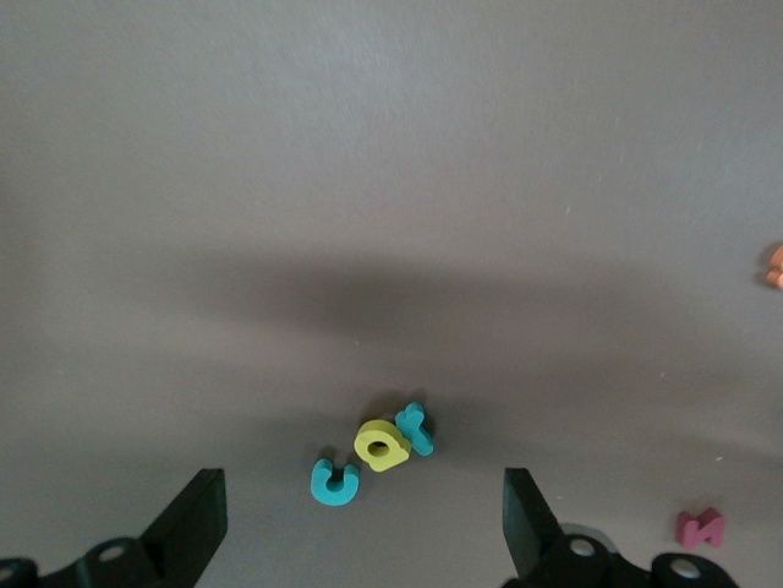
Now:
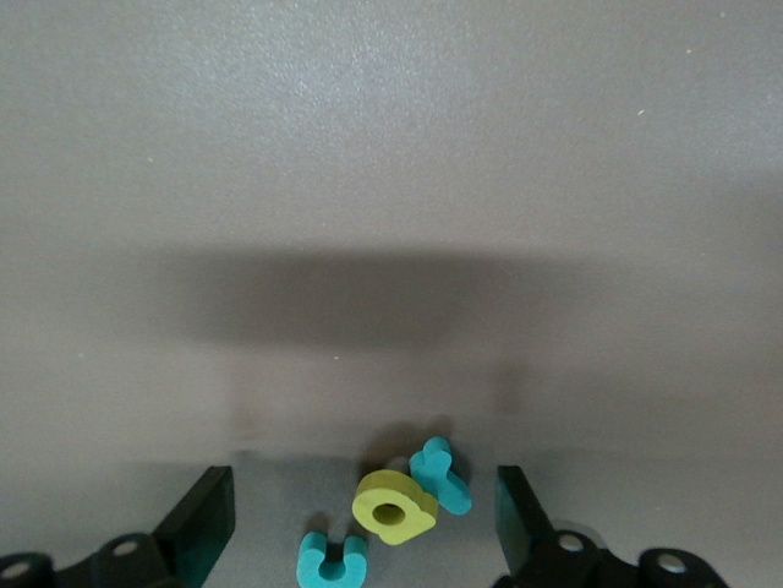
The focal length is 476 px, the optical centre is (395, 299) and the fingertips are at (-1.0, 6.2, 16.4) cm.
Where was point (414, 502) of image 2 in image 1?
[396, 441]
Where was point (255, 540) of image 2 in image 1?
[281, 462]
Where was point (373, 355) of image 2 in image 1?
[379, 343]
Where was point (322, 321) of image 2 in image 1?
[346, 316]
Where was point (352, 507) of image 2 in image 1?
[354, 442]
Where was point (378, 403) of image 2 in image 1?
[378, 376]
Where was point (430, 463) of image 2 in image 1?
[409, 418]
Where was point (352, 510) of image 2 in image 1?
[354, 444]
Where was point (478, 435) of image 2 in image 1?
[445, 404]
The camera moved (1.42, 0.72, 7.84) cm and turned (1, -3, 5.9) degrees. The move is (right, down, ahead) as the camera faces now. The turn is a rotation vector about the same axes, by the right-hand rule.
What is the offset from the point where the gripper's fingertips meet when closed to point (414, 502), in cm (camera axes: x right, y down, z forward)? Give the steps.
In image 1: (396, 441)
Lens distortion: small
Corrected for the turn = (396, 441) rotated by (-1, 3, -5.9) degrees = (436, 448)
Parallax in y = 448 − 502 = -54 px
Pixels from centre = 448 − 299 = 149 px
Depth = (focal length × move down − pixels from centre × move ahead) / parallax = (476 × 0.72 − 149 × 7.84) / (-54) = (342.72 − 1168.16) / (-54) = -825.44 / (-54) = 15.3 cm
Right of the camera = (x − centre x) × depth / focal length = (414 − 395) × 15.3 / 476 = 0.6 cm
Down from the camera = (y − centre y) × depth / focal length = (502 − 299) × 15.3 / 476 = 6.5 cm
From the fingertips = (right, down, depth) − fingertips = (0.6, 6.5, 15.3) − (-1.0, 6.2, 16.4) = (1.6, 0.3, -1.1) cm
Would the fingertips close on that exact spot? yes
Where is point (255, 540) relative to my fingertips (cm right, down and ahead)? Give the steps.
In image 1: (281, 462)
Lens distortion: small
Corrected for the turn = (281, 462) rotated by (-1, 3, -5.9) degrees = (324, 479)
Parallax in x = 324 − 255 = 69 px
Pixels from centre = 324 − 395 = -71 px
Depth = (focal length × move right − pixels from centre × move ahead) / parallax = (476 × 1.42 − (-71) × 7.84) / 69 = (675.92 − (-556.64)) / 69 = 1232.56 / 69 = 17.9 cm
Right of the camera = (x − centre x) × depth / focal length = (255 − 395) × 17.9 / 476 = -5.3 cm
Down from the camera = (y − centre y) × depth / focal length = (540 − 299) × 17.9 / 476 = 9.1 cm
From the fingertips = (right, down, depth) − fingertips = (-5.3, 9.1, 17.9) − (-1.0, 6.2, 16.4) = (-4.3, 2.9, 1.5) cm
Would the fingertips close on that exact spot? no
